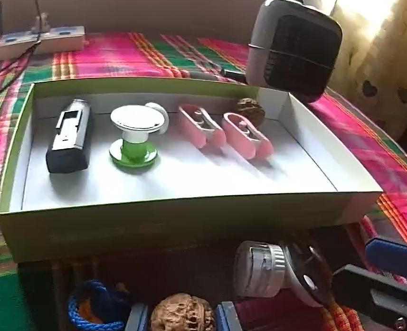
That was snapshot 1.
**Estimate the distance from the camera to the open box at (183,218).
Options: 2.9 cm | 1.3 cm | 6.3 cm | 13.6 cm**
13.6 cm

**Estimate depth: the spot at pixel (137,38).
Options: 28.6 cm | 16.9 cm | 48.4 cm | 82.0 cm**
48.4 cm

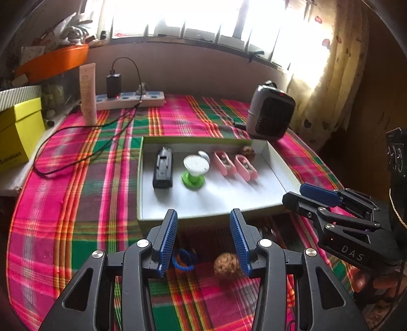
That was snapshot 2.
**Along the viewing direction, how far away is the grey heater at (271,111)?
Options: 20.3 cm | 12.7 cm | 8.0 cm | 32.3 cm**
32.3 cm

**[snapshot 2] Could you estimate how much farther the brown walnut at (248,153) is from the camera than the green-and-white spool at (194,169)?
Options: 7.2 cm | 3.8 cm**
7.2 cm

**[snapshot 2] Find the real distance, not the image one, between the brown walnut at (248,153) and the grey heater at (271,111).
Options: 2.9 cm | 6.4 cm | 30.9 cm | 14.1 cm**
14.1 cm

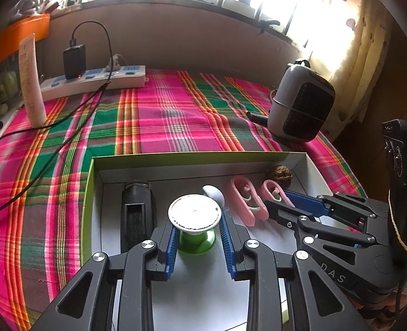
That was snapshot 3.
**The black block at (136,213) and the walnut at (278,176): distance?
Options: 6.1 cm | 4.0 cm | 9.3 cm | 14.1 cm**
14.1 cm

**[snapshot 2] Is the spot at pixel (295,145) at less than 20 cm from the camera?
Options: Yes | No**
No

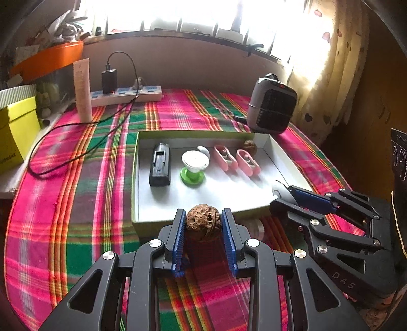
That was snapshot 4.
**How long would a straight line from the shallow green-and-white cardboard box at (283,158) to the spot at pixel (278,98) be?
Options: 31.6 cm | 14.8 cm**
14.8 cm

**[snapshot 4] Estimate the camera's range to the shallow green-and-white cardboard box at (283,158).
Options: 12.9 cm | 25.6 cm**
25.6 cm

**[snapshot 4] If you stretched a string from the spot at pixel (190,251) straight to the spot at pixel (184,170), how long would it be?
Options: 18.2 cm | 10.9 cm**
10.9 cm

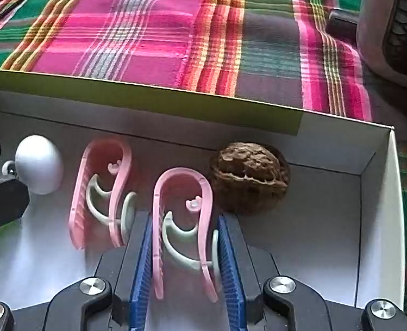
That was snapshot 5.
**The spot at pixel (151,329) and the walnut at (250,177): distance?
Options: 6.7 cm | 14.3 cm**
6.7 cm

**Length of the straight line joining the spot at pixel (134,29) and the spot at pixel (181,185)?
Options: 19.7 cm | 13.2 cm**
13.2 cm

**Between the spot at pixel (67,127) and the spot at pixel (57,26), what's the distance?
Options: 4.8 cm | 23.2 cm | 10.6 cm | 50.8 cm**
10.6 cm

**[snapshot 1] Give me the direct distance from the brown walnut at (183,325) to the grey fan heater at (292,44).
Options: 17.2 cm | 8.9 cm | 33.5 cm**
33.5 cm

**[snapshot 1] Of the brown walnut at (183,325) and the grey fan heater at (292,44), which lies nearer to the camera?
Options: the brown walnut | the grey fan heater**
the brown walnut

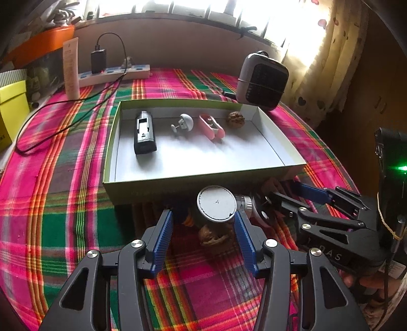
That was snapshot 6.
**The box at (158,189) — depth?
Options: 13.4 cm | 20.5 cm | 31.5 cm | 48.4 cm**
13.4 cm

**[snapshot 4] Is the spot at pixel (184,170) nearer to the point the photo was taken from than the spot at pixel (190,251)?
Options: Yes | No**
No

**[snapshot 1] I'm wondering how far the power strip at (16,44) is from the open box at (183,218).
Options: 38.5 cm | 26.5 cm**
38.5 cm

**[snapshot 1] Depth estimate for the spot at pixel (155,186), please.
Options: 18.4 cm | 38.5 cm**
18.4 cm

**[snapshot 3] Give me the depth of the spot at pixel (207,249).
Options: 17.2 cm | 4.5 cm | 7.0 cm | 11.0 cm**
11.0 cm

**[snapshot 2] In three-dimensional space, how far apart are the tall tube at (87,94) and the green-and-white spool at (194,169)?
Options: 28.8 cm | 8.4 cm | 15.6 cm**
28.8 cm

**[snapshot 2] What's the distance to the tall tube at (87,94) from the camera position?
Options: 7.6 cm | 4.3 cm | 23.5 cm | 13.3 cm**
23.5 cm

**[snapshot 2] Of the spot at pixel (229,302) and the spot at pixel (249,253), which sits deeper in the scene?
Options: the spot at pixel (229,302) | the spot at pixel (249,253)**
the spot at pixel (229,302)

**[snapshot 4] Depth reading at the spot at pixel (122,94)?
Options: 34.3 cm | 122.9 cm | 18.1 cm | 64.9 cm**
34.3 cm

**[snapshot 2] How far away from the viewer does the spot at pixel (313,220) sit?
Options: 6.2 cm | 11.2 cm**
11.2 cm

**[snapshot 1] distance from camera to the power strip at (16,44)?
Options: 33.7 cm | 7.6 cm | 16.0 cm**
33.7 cm

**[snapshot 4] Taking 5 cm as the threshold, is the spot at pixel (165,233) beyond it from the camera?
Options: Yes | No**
Yes

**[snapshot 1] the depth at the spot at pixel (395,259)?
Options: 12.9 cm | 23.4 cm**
12.9 cm

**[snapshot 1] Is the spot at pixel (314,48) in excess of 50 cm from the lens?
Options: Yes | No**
No

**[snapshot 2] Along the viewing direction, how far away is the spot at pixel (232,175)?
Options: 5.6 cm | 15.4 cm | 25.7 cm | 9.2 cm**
25.7 cm

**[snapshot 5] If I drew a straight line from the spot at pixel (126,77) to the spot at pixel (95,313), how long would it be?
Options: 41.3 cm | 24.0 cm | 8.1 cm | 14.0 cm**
14.0 cm

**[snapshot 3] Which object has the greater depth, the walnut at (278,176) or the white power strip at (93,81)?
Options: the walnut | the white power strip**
the white power strip

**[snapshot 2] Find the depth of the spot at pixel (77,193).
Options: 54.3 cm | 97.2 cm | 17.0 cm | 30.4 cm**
17.0 cm

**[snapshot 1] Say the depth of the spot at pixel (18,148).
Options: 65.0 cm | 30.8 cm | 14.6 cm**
14.6 cm

